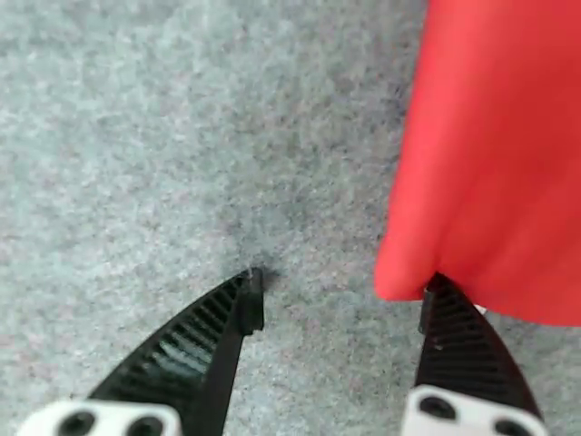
Input: Find out if the surface at (x=202, y=264) is farther than 7.4 centimetres from the camera
True or false?
Output: True.
Input: So how far away from us is the surface at (x=521, y=203) in this picture?
Output: 10.9 centimetres.
Input: Tell me which of the surface at (x=121, y=190) and the surface at (x=56, y=348) is more distant from the lens.
Output: The surface at (x=56, y=348).
Input: Estimate how far the surface at (x=137, y=41) lies from the surface at (x=121, y=190) in the physical scene.
Output: 3.8 centimetres.
